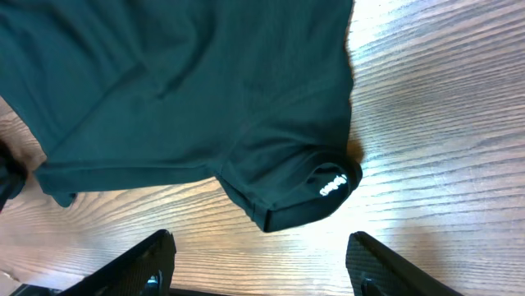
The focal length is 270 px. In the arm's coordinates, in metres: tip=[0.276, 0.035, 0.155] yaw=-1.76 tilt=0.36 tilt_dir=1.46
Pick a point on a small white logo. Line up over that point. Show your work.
Small white logo: at (340, 180)
Spot straight below the gripper: (327, 110)
Gap right in the image ≈ 0.019 m
Gap up in the image ≈ -0.058 m
Image right, in the arm's axes = (cos(yaw), sin(yaw)) = (cos(-1.76), sin(-1.76)) = (-0.188, -0.982)
Image up, in the arm's axes = (-sin(yaw), cos(yaw)) = (0.982, -0.188)
Move = gap right × image right + gap up × image up = 0.019 × (-0.188, -0.982) + (-0.058) × (0.982, -0.188) = (-0.061, -0.008) m
New position = tip + move = (0.276, 0.035) + (-0.061, -0.008) = (0.215, 0.027) m
Length of the move = √((-0.061)² + (-0.008)²) = 0.062 m
Lined up to begin with (within 0.02 m)? 0.062 ≥ 0.02, so no
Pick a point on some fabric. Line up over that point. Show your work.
Fabric: at (166, 91)
Spot straight below the gripper: (327, 110)
Gap right in the image ≈ -0.170 m
Gap up in the image ≈ 0.000 m
Image right, in the arm's axes = (cos(yaw), sin(yaw)) = (cos(-1.76), sin(-1.76)) = (-0.188, -0.982)
Image up, in the arm's axes = (-sin(yaw), cos(yaw)) = (0.982, -0.188)
Move = gap right × image right + gap up × image up = -0.170 × (-0.188, -0.982) + 0.000 × (0.982, -0.188) = (0.032, 0.167) m
New position = tip + move = (0.276, 0.035) + (0.032, 0.167) = (0.308, 0.202) m
Length of the move = √(0.032² + 0.167²) = 0.170 m
Lined up to begin with (within 0.02 m)? 0.170 ≥ 0.02, so no
